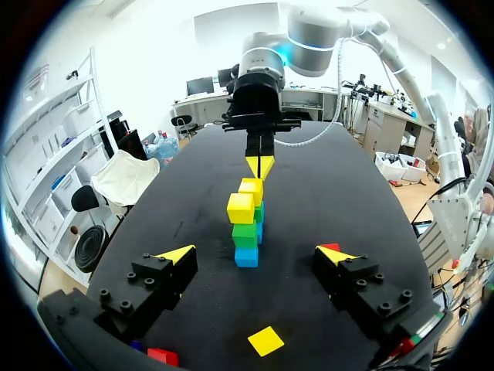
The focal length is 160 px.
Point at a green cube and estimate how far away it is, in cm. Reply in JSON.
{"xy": [244, 233], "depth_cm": 20.7}
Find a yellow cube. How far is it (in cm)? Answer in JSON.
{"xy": [241, 202], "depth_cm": 21.0}
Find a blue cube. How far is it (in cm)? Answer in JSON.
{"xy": [245, 256], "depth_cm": 21.0}
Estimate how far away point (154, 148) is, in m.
1.677
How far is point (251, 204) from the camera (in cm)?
21.0
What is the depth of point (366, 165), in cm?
40.7
